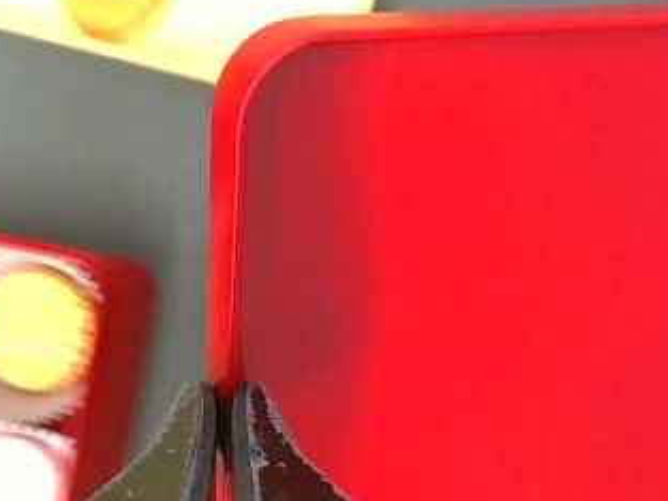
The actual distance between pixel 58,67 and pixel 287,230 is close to 24.4 cm.
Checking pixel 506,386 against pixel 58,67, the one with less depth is pixel 506,386.
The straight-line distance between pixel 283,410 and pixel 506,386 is 4.5 cm.
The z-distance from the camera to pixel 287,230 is 14.0 cm.
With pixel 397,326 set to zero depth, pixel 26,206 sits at 18.8 cm.
